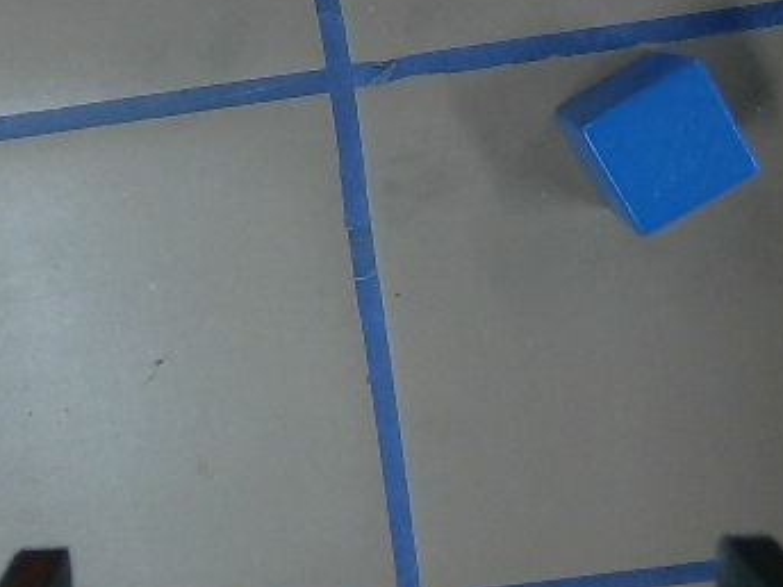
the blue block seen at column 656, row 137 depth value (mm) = 382
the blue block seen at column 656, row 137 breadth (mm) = 52
